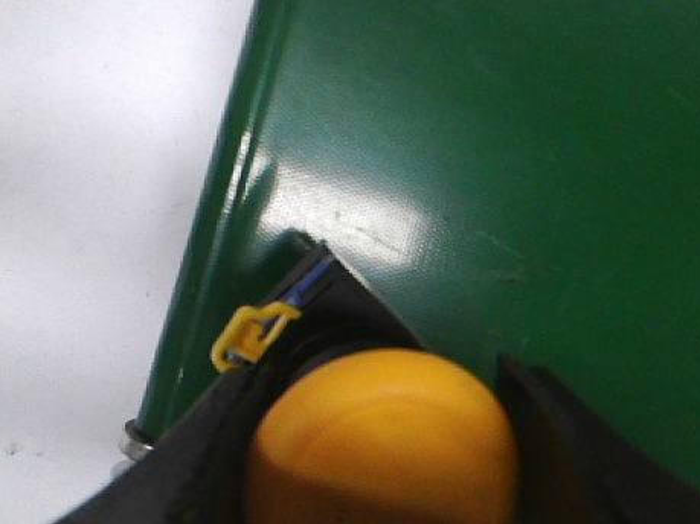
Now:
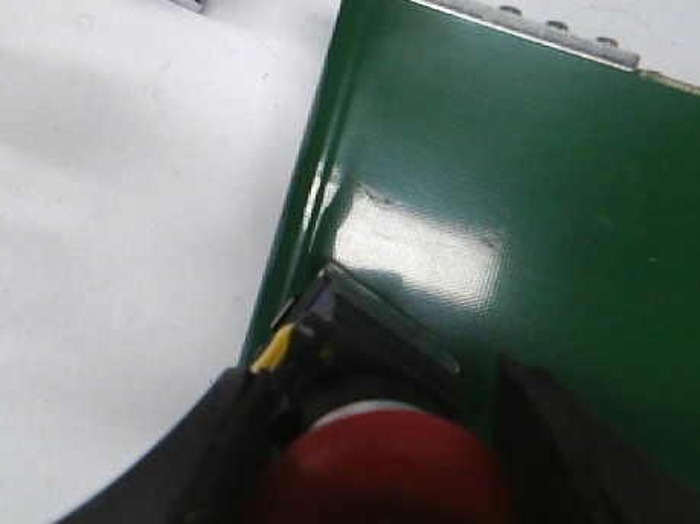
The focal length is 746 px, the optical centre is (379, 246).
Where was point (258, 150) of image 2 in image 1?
[197, 43]
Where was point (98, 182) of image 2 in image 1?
[17, 71]
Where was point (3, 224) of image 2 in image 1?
out of view
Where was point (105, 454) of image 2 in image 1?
[29, 372]
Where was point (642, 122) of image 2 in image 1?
out of view
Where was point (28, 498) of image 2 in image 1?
out of view
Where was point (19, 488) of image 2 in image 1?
out of view
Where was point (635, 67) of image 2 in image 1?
out of view
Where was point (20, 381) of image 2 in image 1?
out of view
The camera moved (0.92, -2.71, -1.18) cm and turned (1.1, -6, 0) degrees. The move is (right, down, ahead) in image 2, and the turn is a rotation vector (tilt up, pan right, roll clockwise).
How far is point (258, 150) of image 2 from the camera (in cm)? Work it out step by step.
Match in image 1: (197, 43)
Lens distortion: small
Corrected for the turn = (197, 43) rotated by (-1.1, 6, 0) degrees = (279, 62)
Parallax in y = 62 - 150 = -88 px
Pixels from centre = 62 - 246 = -184 px
Depth = (focal length * move down - pixels from centre * move ahead) / parallax = (746 * (-2.71) - (-184) * (-1.18)) / (-88) = (-2021.66 - 217.12) / (-88) = -2238.78 / (-88) = 25.4 cm
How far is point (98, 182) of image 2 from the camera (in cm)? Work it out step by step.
Match in image 1: (17, 71)
Lens distortion: small
Corrected for the turn = (17, 71) rotated by (-1.1, 6, 0) degrees = (110, 93)
Parallax in y = 93 - 182 = -89 px
Pixels from centre = 93 - 246 = -153 px
Depth = (focal length * move down - pixels from centre * move ahead) / parallax = (746 * (-2.71) - (-153) * (-1.18)) / (-89) = (-2021.66 - 180.54) / (-89) = -2202.2 / (-89) = 24.7 cm
